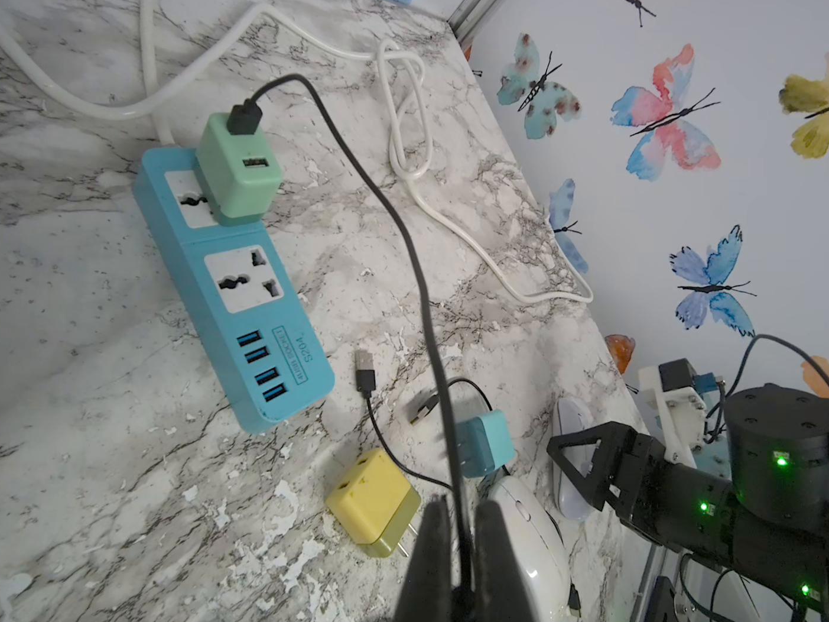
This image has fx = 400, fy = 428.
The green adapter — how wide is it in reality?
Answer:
4.6 cm
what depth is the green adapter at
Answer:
20.4 cm
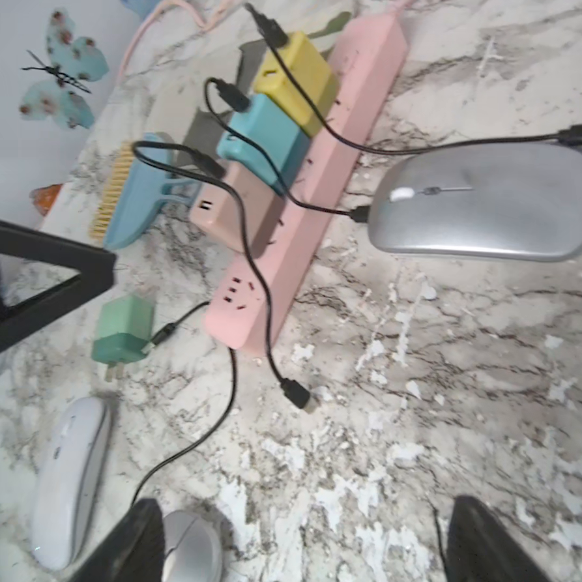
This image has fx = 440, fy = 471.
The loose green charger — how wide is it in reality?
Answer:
4.5 cm
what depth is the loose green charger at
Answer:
33.8 cm
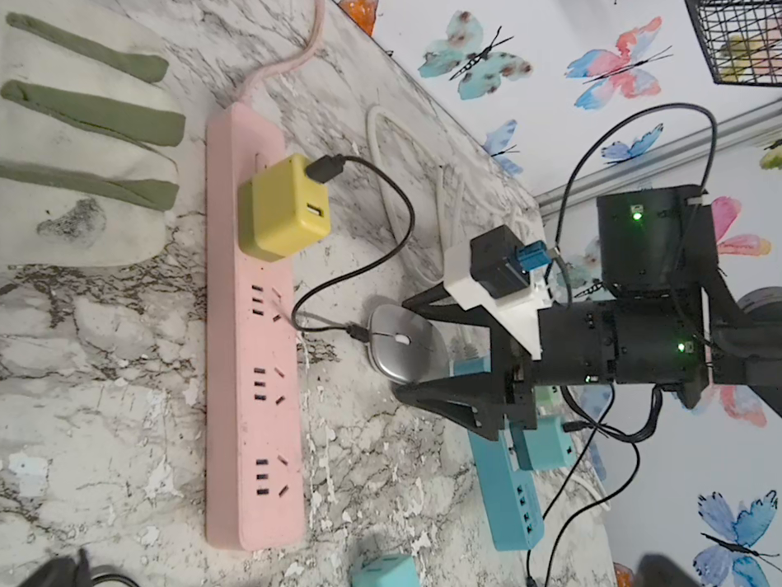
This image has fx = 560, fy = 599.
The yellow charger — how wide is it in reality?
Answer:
5.1 cm
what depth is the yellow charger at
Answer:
27.6 cm
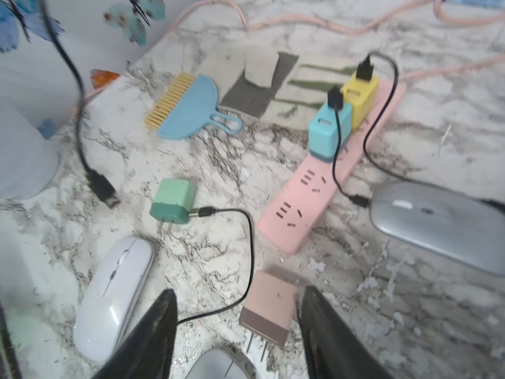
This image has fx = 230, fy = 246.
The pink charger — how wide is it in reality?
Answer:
4.1 cm
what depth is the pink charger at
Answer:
19.9 cm
